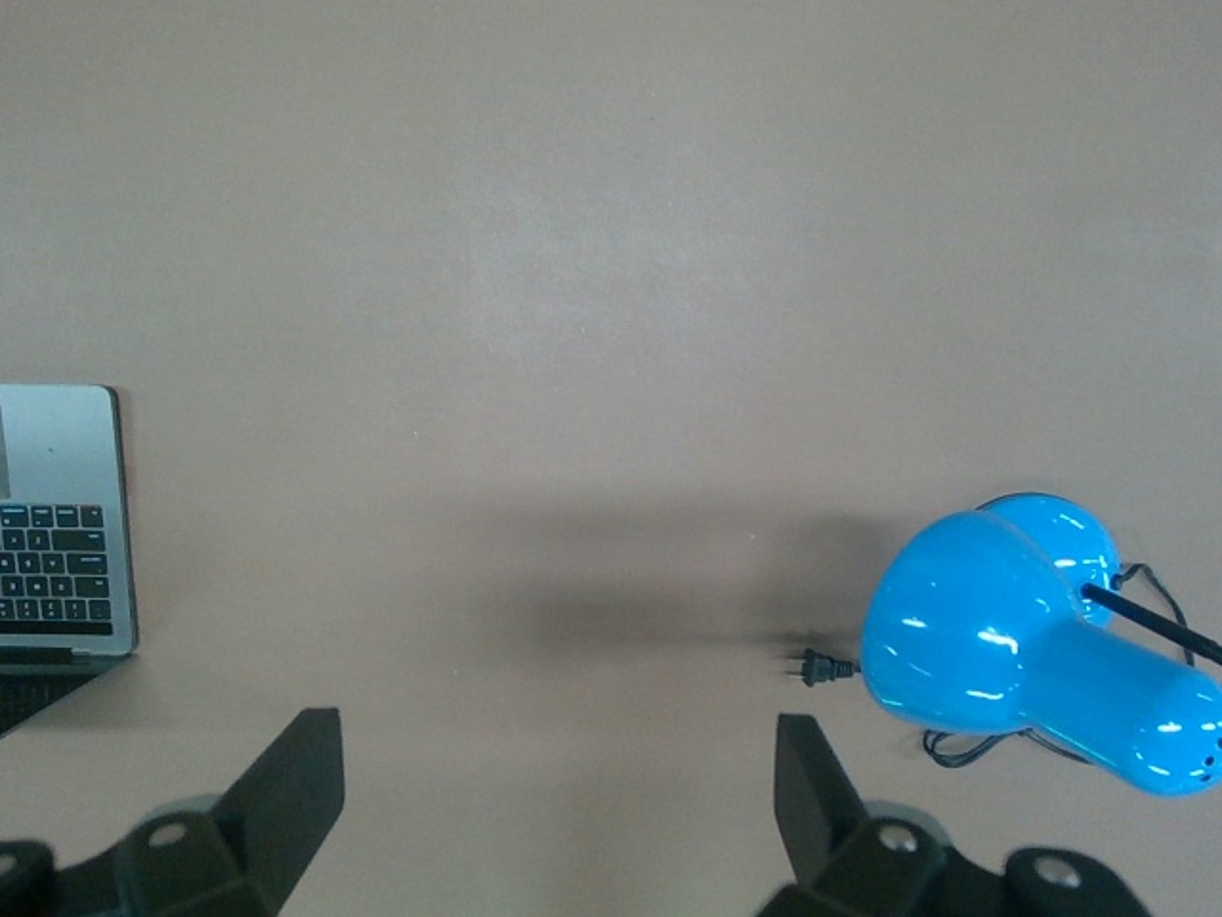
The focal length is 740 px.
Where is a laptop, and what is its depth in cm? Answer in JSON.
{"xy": [65, 554], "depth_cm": 56.4}
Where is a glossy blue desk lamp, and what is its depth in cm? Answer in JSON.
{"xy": [986, 639], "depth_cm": 33.8}
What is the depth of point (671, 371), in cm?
55.5
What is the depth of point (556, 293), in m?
0.55
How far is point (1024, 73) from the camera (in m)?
0.53
